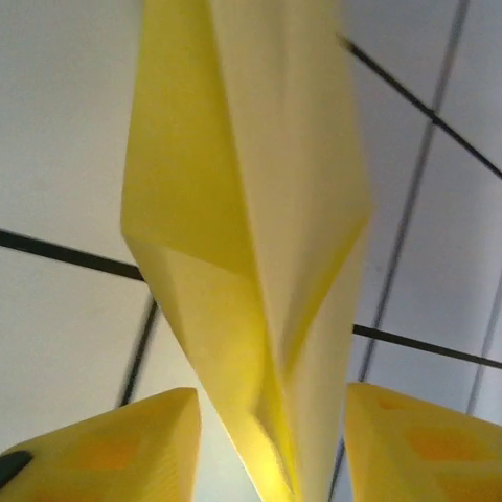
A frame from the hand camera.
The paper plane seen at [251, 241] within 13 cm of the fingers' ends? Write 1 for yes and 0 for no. 1
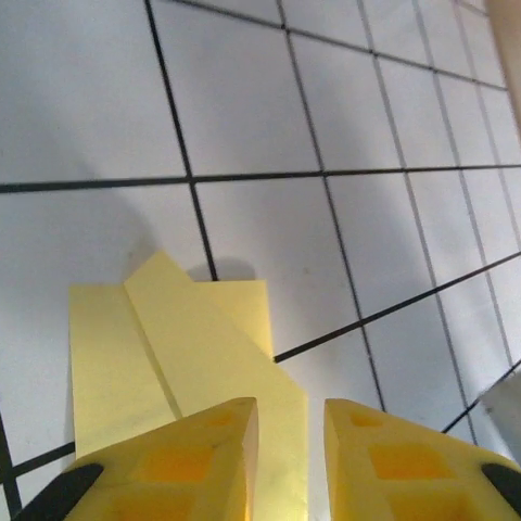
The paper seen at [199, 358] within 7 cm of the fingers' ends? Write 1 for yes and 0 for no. 0
